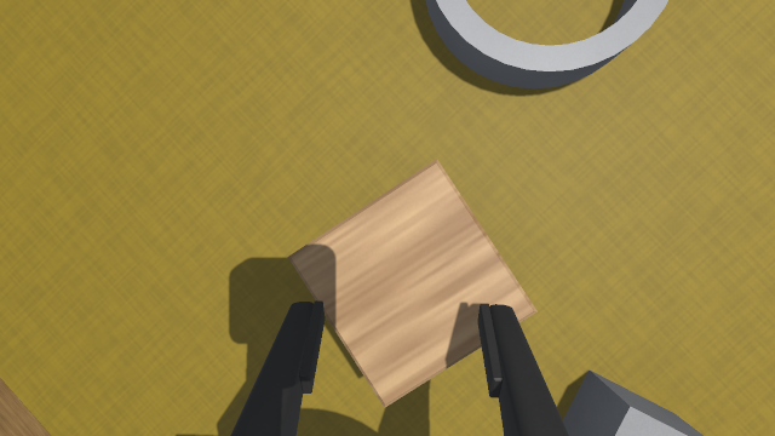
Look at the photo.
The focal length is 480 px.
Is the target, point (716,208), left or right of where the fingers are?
right
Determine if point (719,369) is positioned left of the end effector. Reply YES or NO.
NO
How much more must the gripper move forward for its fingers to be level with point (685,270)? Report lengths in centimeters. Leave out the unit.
6
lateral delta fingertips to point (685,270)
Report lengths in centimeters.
12 to the right
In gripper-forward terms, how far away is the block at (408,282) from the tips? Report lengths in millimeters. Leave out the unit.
15
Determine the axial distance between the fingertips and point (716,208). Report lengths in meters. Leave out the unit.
0.07
